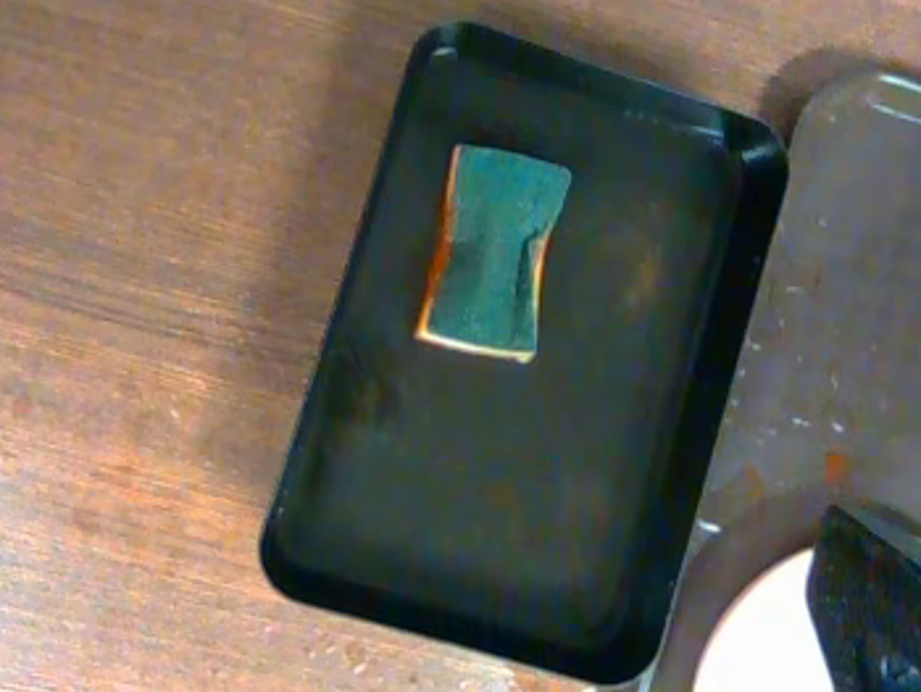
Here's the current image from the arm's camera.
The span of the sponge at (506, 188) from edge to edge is 2.0in.
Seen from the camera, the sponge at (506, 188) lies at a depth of 15.9in.
